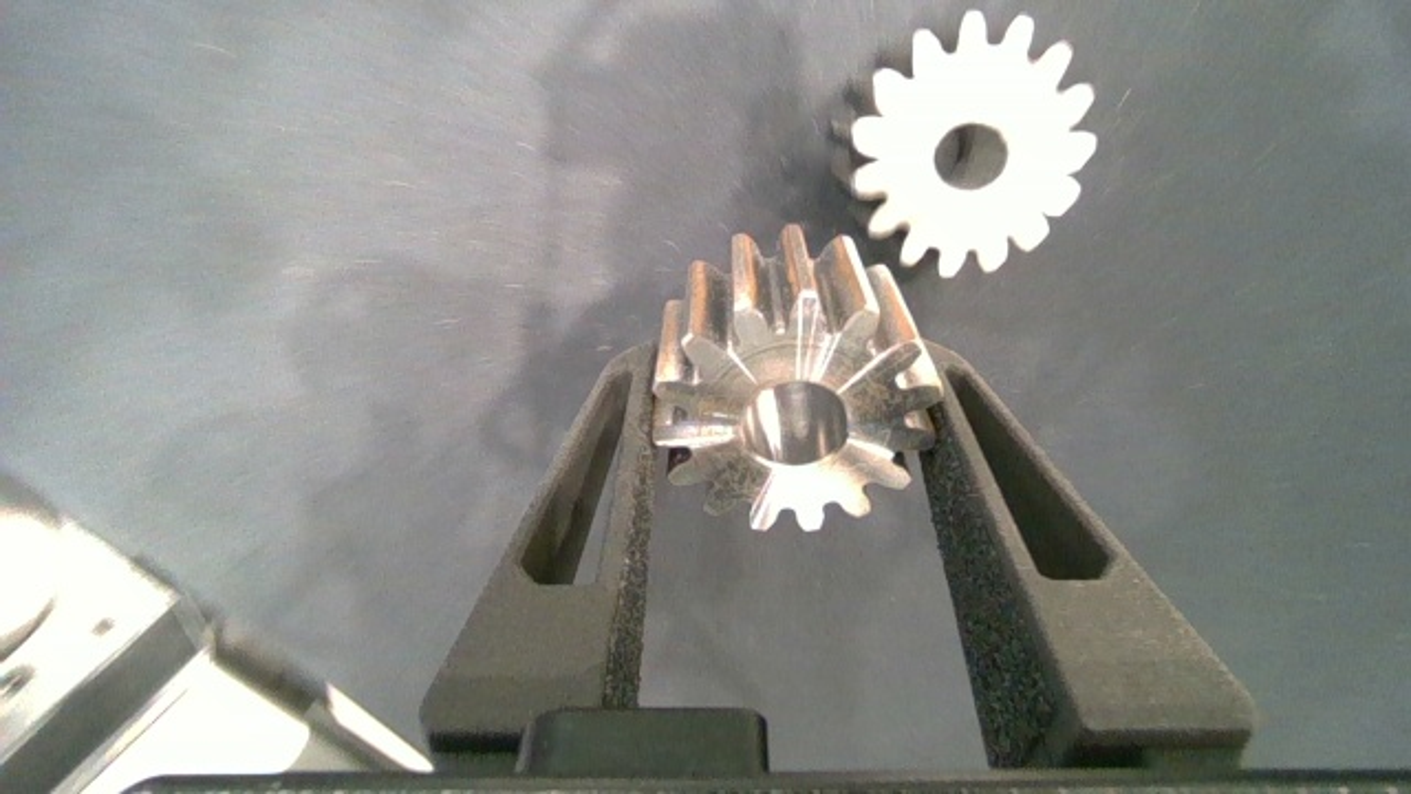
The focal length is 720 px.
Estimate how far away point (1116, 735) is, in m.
0.062
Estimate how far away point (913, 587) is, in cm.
22.6
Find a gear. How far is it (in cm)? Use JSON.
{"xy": [796, 387], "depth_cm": 10.1}
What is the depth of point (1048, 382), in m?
0.197
